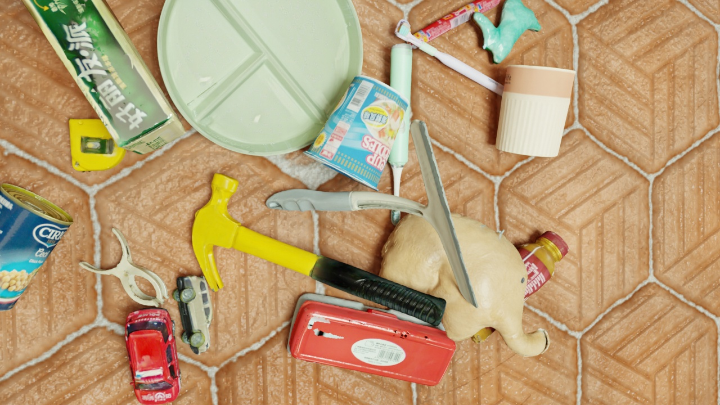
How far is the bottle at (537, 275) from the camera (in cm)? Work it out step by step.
Edge pixels: (552, 231), (478, 342)
Physical size across the view ~ 17.5 cm
Apparent size = sqrt((552 - 478)**2 + (342 - 231)**2) = 133 px
Focal length ~ 520 px
Depth = focal length * physical size / apparent size = 520 * 17.5 / 133 = 68.4 cm
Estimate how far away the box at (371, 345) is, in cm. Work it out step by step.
Edge pixels: (291, 322), (453, 355)
Physical size across the view ~ 20.6 cm
Apparent size = sqrt((453 - 291)**2 + (355 - 322)**2) = 165 px
Depth = focal length * physical size / apparent size = 520 * 20.6 / 165 = 64.9 cm
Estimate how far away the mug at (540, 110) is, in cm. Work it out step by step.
Edge pixels: (541, 66), (526, 155)
Physical size across the view ~ 11.6 cm
Apparent size = sqrt((541 - 526)**2 + (155 - 66)**2) = 90 px
Depth = focal length * physical size / apparent size = 520 * 11.6 / 90 = 67.0 cm
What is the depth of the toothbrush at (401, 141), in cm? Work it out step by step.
Edge pixels: (401, 43), (397, 224)
Physical size across the view ~ 22.6 cm
Apparent size = sqrt((401 - 397)**2 + (224 - 43)**2) = 181 px
Depth = focal length * physical size / apparent size = 520 * 22.6 / 181 = 64.9 cm
